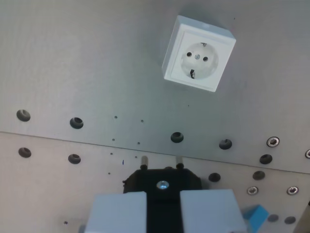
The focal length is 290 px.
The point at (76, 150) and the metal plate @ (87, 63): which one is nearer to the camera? That's the metal plate @ (87, 63).
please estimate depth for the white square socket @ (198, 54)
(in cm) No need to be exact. About 32 cm from the camera.
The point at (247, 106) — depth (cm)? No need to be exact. Somewhere near 39 cm.
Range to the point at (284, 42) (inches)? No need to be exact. Maybe 14 in.
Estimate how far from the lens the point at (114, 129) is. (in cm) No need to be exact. About 41 cm from the camera.
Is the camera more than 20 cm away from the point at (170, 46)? yes
